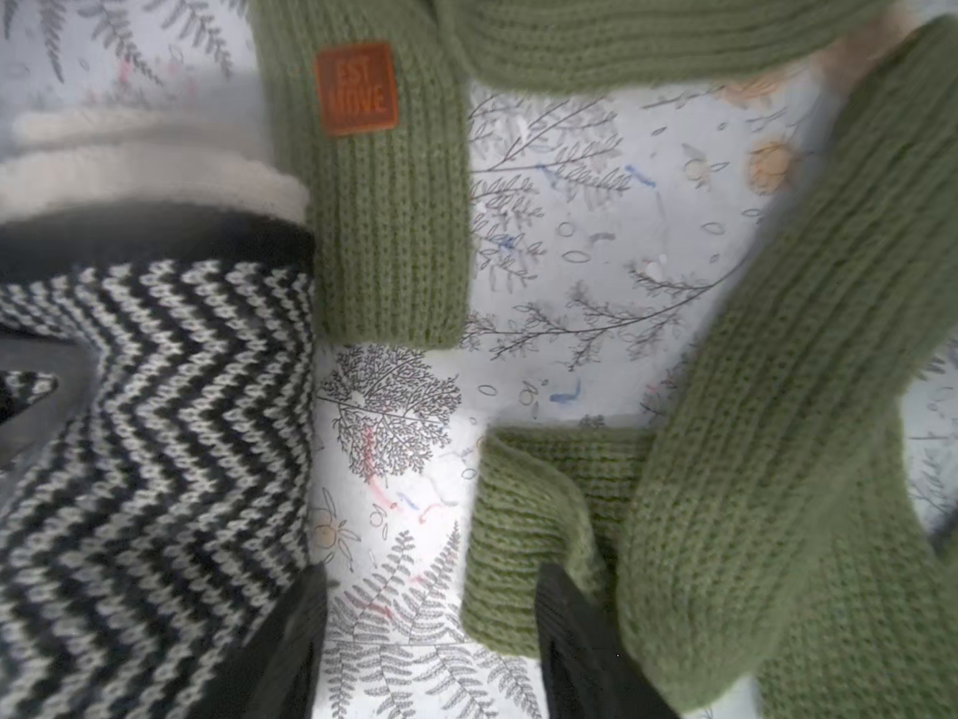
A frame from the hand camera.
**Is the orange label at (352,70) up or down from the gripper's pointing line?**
Up

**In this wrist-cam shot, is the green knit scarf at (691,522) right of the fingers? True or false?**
True

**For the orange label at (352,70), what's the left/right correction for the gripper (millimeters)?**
33 mm left

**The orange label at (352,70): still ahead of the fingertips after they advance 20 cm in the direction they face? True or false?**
False

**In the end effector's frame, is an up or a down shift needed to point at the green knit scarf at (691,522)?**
Down

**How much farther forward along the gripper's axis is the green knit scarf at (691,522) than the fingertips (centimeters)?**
Roughly 4.6 cm

